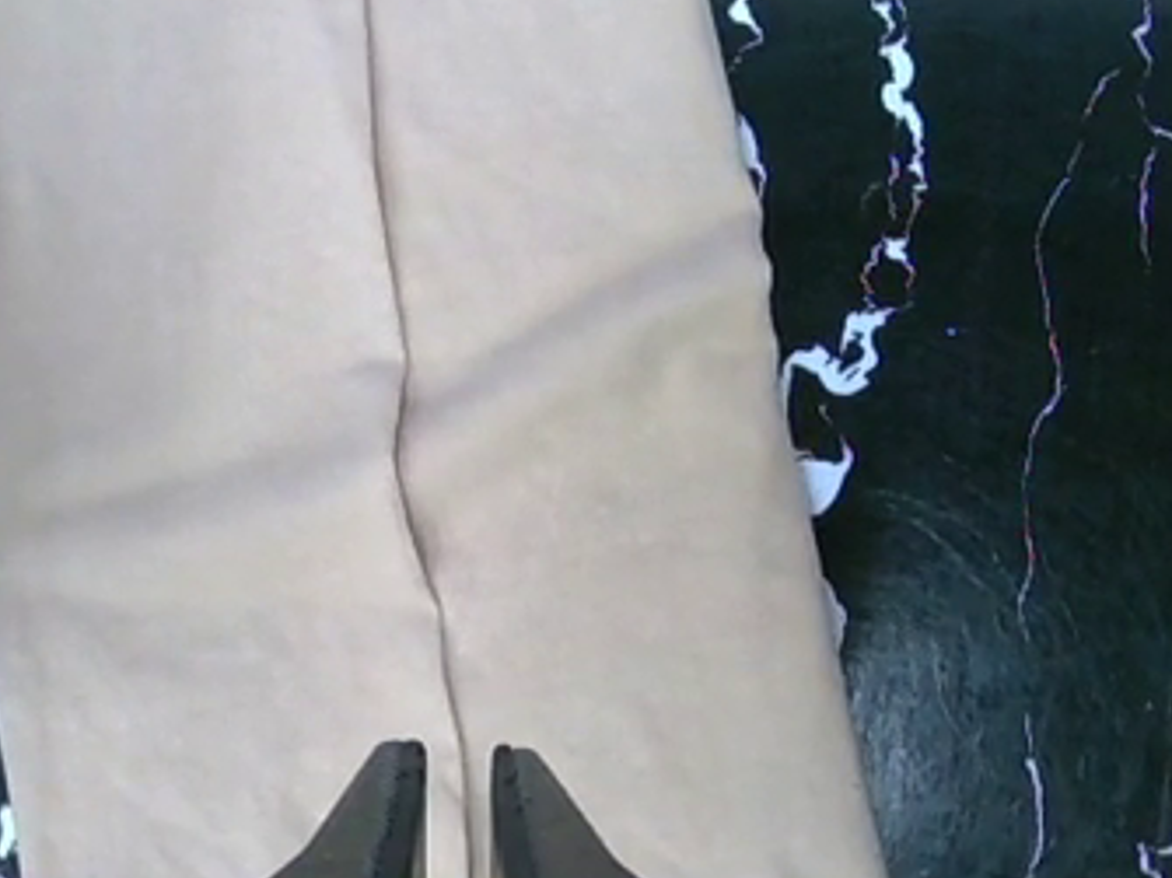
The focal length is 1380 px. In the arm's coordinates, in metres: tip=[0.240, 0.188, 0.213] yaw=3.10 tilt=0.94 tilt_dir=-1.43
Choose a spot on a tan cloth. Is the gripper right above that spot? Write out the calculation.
Tan cloth: pixel (351, 218)
Where the gripper would land: (654, 717)
Offset right in the image ≈ -0.075 m
Offset up in the image ≈ 0.129 m
Image right, in the arm's axes = (cos(yaw), sin(yaw)) = (cos(3.10), sin(3.10)) = (-0.999, 0.042)
Image up, in the arm's axes = (-sin(yaw), cos(yaw)) = (-0.042, -0.999)
Move = offset right × image right + offset up × image up = -0.075 × (-0.999, 0.042) + 0.129 × (-0.042, -0.999) = (0.070, -0.132) m
Target = tip + move = (0.240, 0.188) + (0.070, -0.132) = (0.310, 0.056) m
Length of the move = √(0.070² + (-0.132)²) = 0.149 m
Lined up (within 0.02 m)? 0.149 ≥ 0.02, so no
